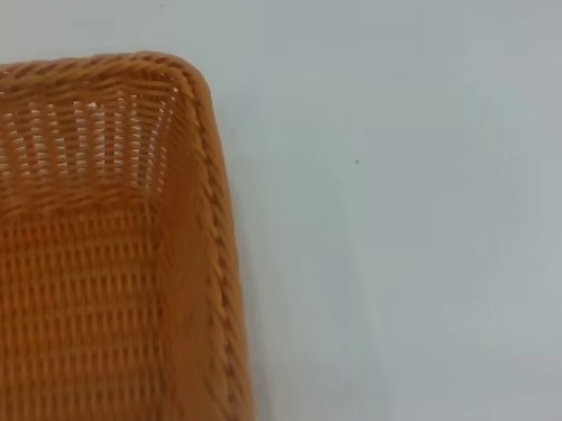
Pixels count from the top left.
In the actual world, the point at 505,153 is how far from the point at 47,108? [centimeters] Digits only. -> 27.8
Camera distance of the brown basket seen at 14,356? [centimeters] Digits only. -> 49.4
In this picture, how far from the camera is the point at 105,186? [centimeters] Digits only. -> 56.0
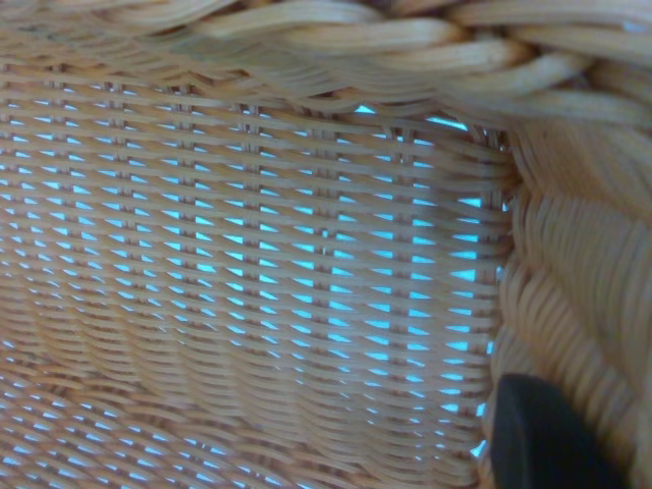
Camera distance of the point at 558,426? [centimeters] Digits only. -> 9.8
